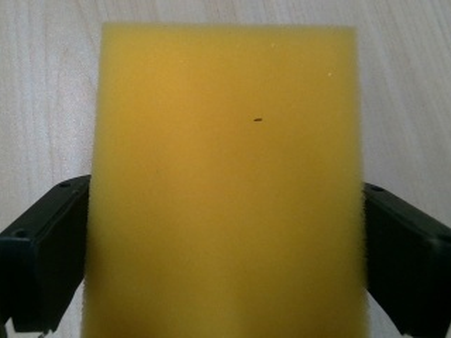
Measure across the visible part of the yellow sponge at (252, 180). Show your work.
Physical size ~ 6.0 cm
Endpoints: (92, 180), (360, 180)
Size in pixels = 360 - 92 = 268 px
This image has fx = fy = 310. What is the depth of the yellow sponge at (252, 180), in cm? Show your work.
Distance from the camera = focal length * physical size / size in pixels = 310 * 6.0 / 268 = 6.9 cm
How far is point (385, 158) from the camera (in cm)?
11.1
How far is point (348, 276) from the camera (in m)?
0.068
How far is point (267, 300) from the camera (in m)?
0.066
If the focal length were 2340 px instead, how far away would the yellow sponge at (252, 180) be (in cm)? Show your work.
Distance from the camera = focal length * physical size / size in pixels = 2340 * 6.0 / 268 = 52.4 cm
